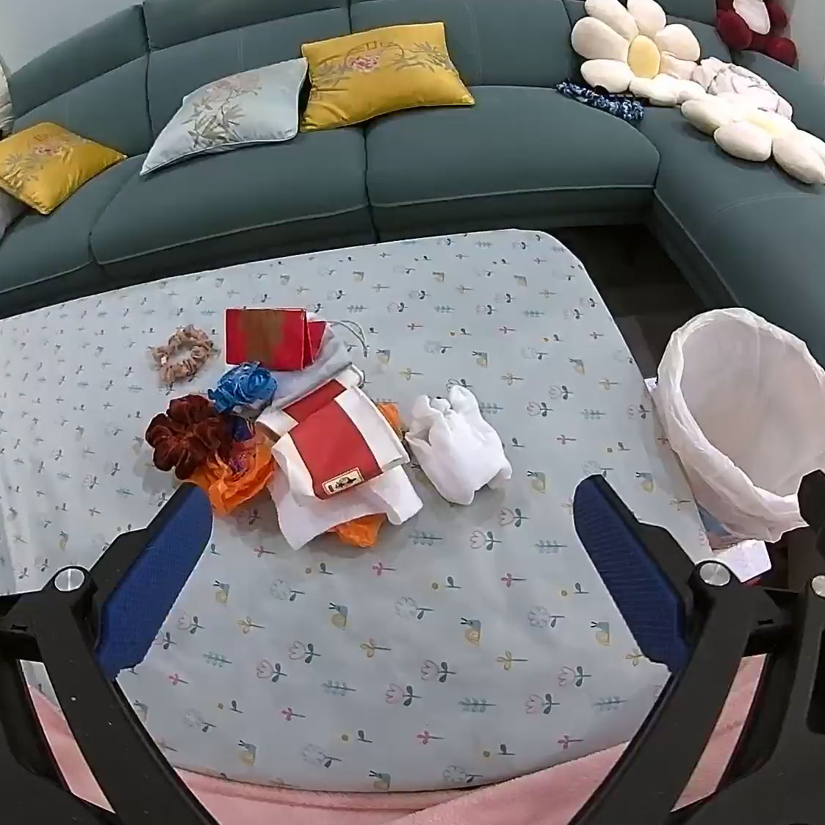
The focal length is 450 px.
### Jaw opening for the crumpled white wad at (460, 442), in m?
0.068 m.

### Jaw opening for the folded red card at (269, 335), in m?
0.056 m.

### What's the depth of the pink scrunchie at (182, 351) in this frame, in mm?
504 mm.

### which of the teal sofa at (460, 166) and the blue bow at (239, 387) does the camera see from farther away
The teal sofa.

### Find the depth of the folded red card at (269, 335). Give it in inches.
15.5 in.

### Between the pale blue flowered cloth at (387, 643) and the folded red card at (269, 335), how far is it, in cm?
27.4 cm.

